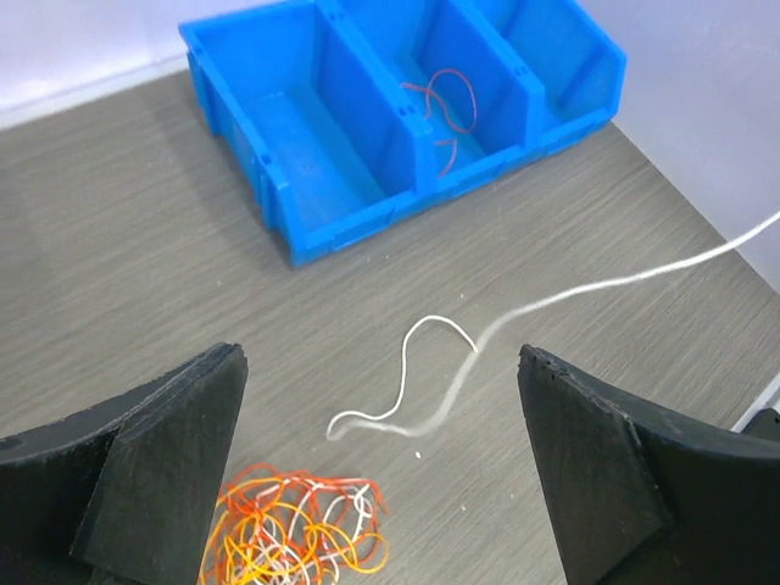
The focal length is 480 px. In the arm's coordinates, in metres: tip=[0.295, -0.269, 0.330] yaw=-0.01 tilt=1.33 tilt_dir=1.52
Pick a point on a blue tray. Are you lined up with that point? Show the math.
Blue tray: pixel (343, 151)
Going straight down, the gripper lands at: (319, 465)
Offset right in the picture ≈ 0.006 m
Offset up in the picture ≈ 0.343 m
Picture right, in the arm's axes = (cos(yaw), sin(yaw)) = (cos(-0.01), sin(-0.01)) = (1.000, -0.010)
Picture up, in the arm's axes = (-sin(yaw), cos(yaw)) = (0.010, 1.000)
Move = offset right × picture right + offset up × picture up = 0.006 × (1.000, -0.010) + 0.343 × (0.010, 1.000) = (0.009, 0.343) m
Target = tip + move = (0.295, -0.269) + (0.009, 0.343) = (0.304, 0.074) m
Distance to move = √(0.009² + 0.343²) = 0.343 m
Lined up (within 0.02 m)? 0.343 ≥ 0.02, so no
